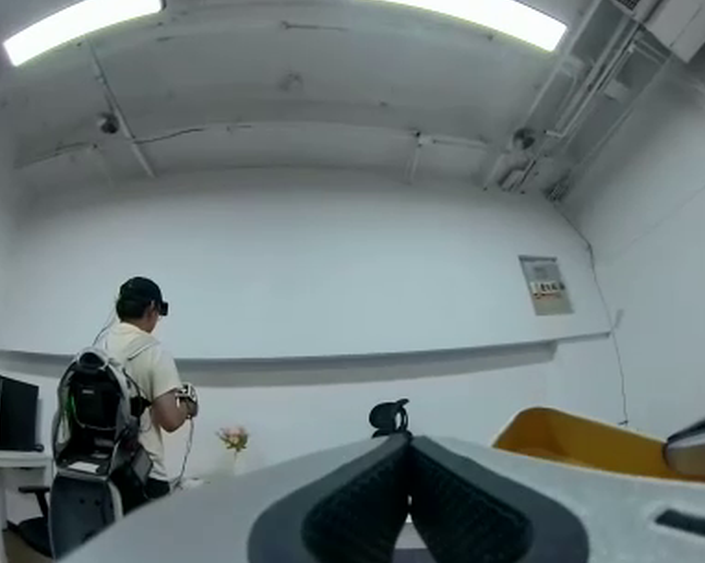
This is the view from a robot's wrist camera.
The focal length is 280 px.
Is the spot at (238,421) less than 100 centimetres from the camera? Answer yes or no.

No

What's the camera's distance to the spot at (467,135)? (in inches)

83.7 inches.

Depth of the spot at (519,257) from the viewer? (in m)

The depth is 2.088 metres.

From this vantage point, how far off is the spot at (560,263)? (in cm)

210.9 centimetres or so.

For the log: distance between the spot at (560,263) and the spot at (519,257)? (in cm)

About 48.1 centimetres, straight-line.

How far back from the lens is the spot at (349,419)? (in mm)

Somewhere near 1593 millimetres.

